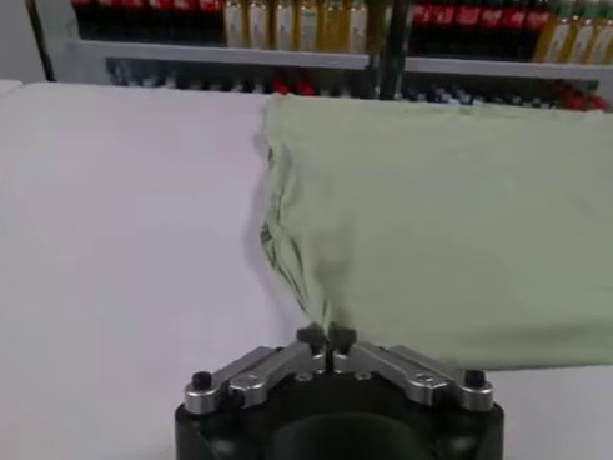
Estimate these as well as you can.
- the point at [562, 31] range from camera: 1250mm.
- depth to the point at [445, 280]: 326mm.
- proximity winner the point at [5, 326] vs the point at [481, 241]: The point at [5, 326].
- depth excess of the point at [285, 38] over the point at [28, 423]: 1011mm.
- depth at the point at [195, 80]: 1454mm.
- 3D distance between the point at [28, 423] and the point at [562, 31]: 1561mm.
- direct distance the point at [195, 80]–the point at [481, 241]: 1335mm.
